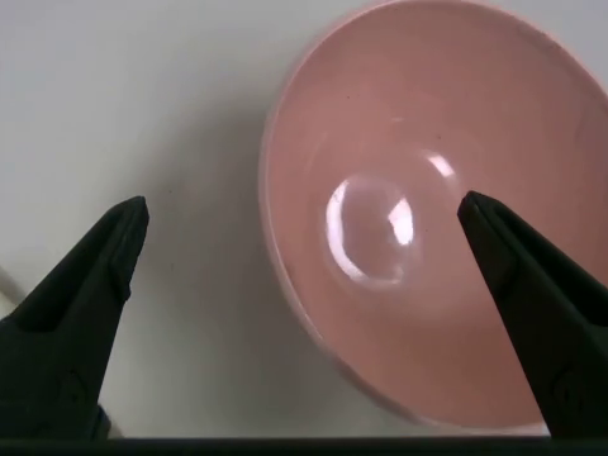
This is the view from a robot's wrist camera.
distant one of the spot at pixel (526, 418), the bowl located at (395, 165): The bowl located at (395, 165).
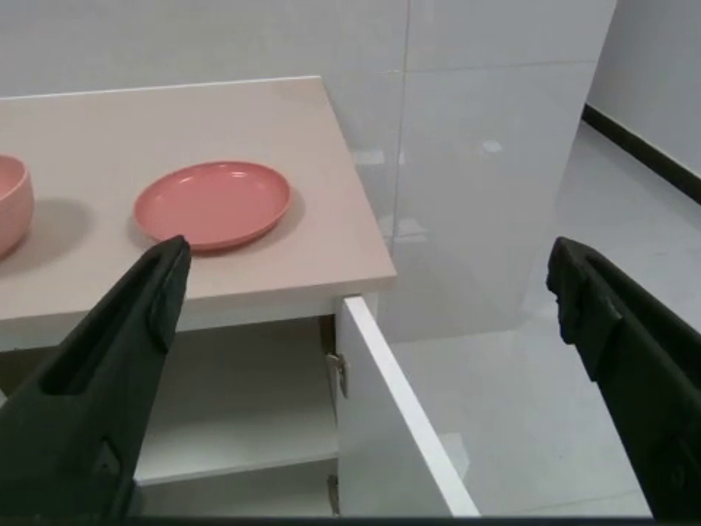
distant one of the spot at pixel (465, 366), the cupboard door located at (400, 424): The spot at pixel (465, 366).
